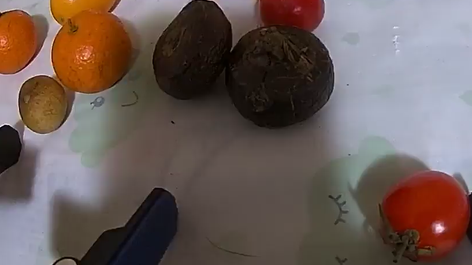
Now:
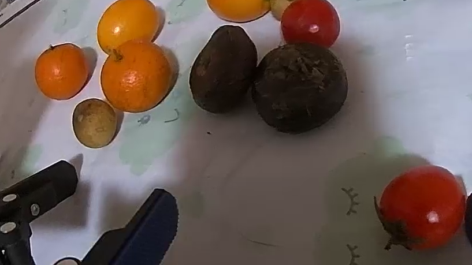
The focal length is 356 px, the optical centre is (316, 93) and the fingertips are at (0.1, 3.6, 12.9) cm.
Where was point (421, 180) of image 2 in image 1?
[425, 187]
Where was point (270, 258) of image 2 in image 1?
out of view
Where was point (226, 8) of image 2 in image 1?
out of view
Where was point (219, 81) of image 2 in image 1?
[190, 64]
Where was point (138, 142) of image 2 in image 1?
[91, 128]
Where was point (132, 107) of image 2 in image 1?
[84, 87]
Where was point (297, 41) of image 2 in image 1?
[279, 24]
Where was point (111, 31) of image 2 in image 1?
out of view
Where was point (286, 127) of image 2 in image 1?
[264, 120]
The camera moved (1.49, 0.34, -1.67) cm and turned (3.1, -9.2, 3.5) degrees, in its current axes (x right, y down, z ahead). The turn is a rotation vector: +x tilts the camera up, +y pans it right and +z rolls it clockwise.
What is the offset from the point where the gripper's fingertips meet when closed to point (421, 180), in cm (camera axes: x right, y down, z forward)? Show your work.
Match in image 1: (425, 187)
Lens distortion: small
With the camera's turn undone = (425, 187) rotated by (-3.1, 9.2, -3.5) degrees = (501, 206)
Parallax in x = 501 - 421 = 80 px
Pixels from centre = 501 - 316 = 185 px
Depth = (focal length * move right - pixels from centre * move ahead) / parallax = (356 * 1.49 - 185 * (-1.67)) / 80 = (530.44 - (-308.95)) / 80 = 839.39 / 80 = 10.5 cm
Right of the camera ≈ 3.2 cm
Down from the camera ≈ 2.7 cm
Offset = (right, down, depth) - fingertips = (3.2, 2.7, 10.5) - (0.1, 3.6, 12.9) = (3.1, -0.9, -2.4) cm
If I closed now, would that point be between the fingertips? maybe
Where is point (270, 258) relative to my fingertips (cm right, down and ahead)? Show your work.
Match in image 1: out of view, so can't triangulate
Depth by eye ≈ 11.7 cm
Right of the camera ≈ -1.7 cm
Down from the camera ≈ 5.9 cm
Offset = (right, down, depth) - fingertips = (-1.7, 5.9, 11.7) - (0.1, 3.6, 12.9) = (-1.8, 2.3, -1.2) cm
If I closed now, would that point be between the fingertips? no
